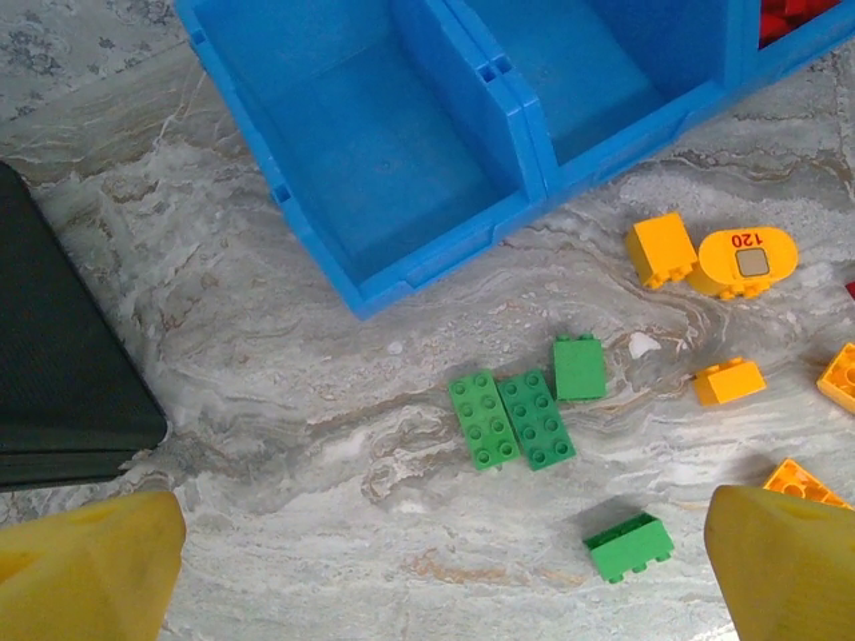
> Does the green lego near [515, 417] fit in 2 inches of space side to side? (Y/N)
Y
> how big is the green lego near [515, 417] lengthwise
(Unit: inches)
I make the green lego near [515, 417] about 2.5 inches.
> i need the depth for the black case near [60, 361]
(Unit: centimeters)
Around 32.5 centimeters.
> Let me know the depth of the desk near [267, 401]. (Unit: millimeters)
Around 401 millimeters.
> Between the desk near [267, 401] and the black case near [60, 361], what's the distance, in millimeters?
That's roughly 136 millimeters.
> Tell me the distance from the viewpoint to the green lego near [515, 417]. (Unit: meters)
The depth is 0.357 meters.
